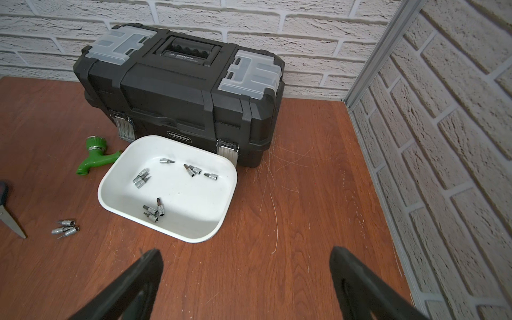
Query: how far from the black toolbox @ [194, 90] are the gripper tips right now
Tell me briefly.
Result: I'd put it at 11.3 inches.
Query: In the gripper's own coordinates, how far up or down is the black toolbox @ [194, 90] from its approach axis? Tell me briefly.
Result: It's 1.8 inches up.
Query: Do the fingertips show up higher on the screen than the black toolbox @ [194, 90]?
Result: No.
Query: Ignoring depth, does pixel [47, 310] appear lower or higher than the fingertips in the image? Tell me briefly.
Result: Pixel [47, 310] is lower in the image.
